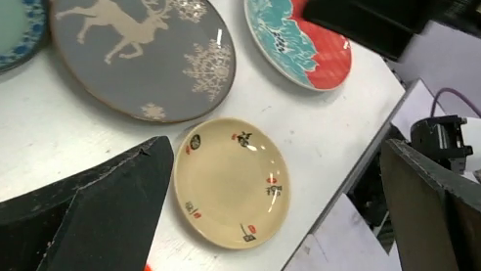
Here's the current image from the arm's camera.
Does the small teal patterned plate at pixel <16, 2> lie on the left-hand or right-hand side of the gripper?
Left

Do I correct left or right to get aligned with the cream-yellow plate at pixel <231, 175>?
Left

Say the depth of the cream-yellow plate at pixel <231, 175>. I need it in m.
About 0.450 metres

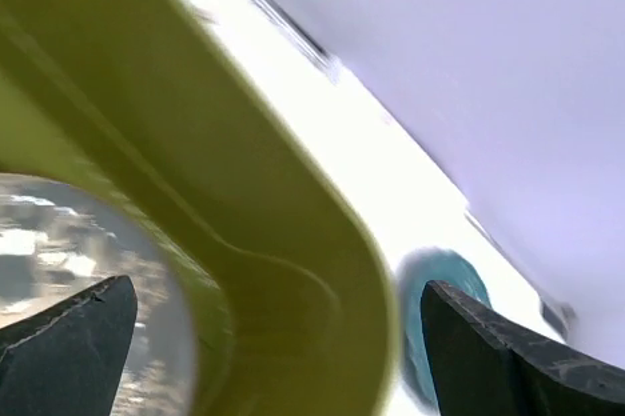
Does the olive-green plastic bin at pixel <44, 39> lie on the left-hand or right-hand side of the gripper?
Left

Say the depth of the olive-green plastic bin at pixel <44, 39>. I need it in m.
About 0.293 metres

